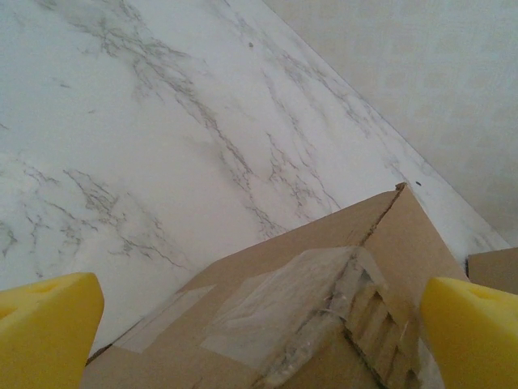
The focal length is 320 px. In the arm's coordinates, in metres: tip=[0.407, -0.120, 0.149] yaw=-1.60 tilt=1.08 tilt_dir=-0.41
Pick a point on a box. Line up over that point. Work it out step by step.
Box: at (160, 354)
Spot straight below the gripper: (261, 292)
Gap right in the image ~ -0.015 m
Gap up in the image ~ -0.018 m
Image right, in the arm's axes = (cos(yaw), sin(yaw)) = (cos(-1.60), sin(-1.60)) = (-0.029, -1.000)
Image up, in the arm's axes = (-sin(yaw), cos(yaw)) = (1.000, -0.029)
Move = gap right * image right + gap up * image up = -0.015 * (-0.029, -1.000) + (-0.018) * (1.000, -0.029) = (-0.018, 0.016) m
New position = tip + move = (0.407, -0.120) + (-0.018, 0.016) = (0.389, -0.104) m
Distance to move = sqrt((-0.018)**2 + 0.016**2) = 0.024 m
Lined up to begin with (within 0.02 m)? 0.024 >= 0.02, so no
